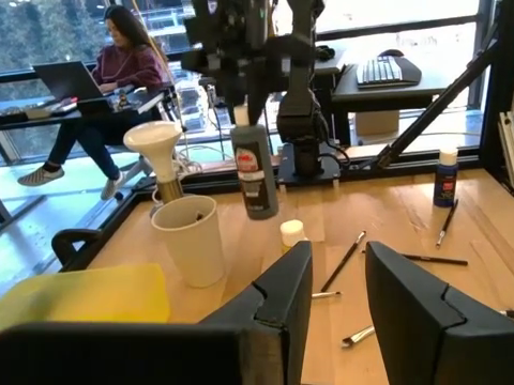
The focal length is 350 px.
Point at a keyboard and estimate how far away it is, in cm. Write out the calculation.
Location: (386, 71)
Opposite edges: (356, 73), (419, 70)
Span in the image = sqrt((419 - 356)**2 + (73 - 70)**2) = 63 px
True span ~ 21.3 cm
Distance from the camera = focal length * true span / span in the image = 350 * 21.3 / 63 = 118.3 cm
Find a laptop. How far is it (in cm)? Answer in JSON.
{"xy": [67, 79], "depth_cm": 209.4}
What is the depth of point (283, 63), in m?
0.433
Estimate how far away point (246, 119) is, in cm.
44.9
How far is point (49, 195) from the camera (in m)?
2.905
